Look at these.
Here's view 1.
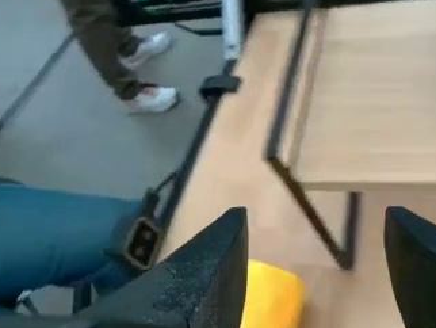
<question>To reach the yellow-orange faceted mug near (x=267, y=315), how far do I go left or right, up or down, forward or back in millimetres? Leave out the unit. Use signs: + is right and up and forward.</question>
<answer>(-23, -179, +170)</answer>
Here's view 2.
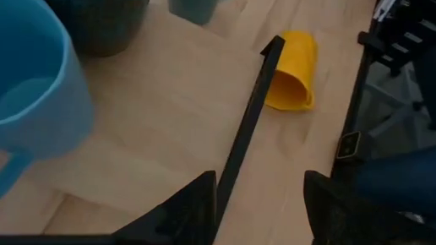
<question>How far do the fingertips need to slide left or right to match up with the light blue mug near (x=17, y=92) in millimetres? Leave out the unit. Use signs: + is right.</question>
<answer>-179</answer>
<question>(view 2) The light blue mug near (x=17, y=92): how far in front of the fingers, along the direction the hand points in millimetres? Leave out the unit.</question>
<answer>107</answer>
